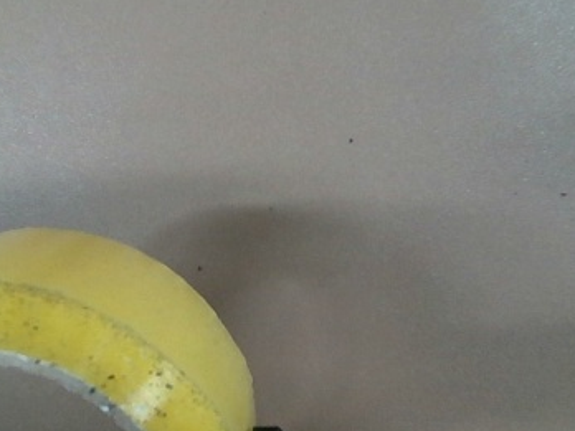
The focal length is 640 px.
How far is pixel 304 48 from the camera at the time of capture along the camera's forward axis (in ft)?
0.744

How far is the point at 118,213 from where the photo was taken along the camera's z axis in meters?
0.239

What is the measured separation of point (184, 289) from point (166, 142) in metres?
0.089

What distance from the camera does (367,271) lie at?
0.234 metres

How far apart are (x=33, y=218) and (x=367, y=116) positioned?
132 millimetres

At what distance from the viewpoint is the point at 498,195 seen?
227mm

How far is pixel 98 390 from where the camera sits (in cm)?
12.3

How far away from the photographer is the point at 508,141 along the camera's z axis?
0.738 feet

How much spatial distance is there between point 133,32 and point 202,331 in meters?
0.130

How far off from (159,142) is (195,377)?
12.5 cm

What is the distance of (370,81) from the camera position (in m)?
0.226

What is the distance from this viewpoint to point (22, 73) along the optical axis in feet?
0.771

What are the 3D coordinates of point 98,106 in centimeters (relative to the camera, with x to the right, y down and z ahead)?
(-7.0, -4.0, 23.4)

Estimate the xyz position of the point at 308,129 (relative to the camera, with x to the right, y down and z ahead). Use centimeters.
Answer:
(0.7, -3.1, 23.0)

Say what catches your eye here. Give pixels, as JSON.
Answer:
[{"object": "tape", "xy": [23, 375]}]
